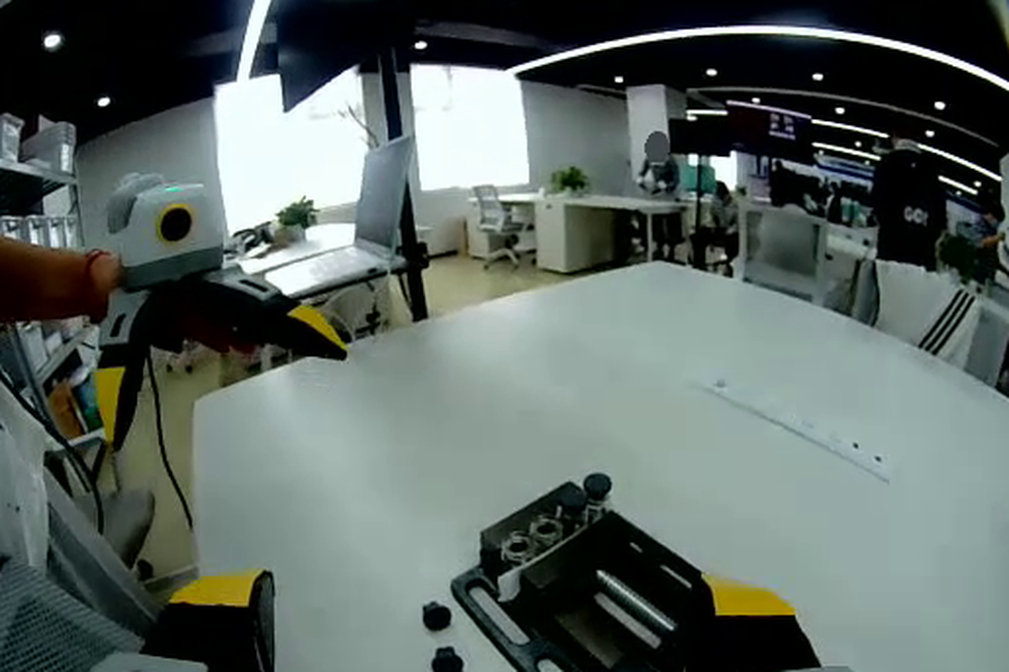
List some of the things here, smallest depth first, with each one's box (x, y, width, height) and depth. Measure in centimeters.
- black knob: [423, 601, 30, 30], 23.3 cm
- black knob: [558, 484, 30, 33], 24.2 cm
- black knob: [584, 472, 29, 30], 25.1 cm
- laptop: [263, 135, 150, 163], 84.2 cm
- white office chair: [739, 202, 88, 102], 153.1 cm
- black monitor: [727, 100, 86, 65], 175.9 cm
- white desk: [239, 223, 116, 53], 249.3 cm
- black monitor: [668, 116, 65, 41], 263.7 cm
- green potted plant: [276, 196, 39, 49], 269.5 cm
- white desk: [500, 192, 188, 82], 374.0 cm
- green potted plant: [551, 167, 39, 27], 392.4 cm
- white office chair: [472, 184, 57, 84], 424.1 cm

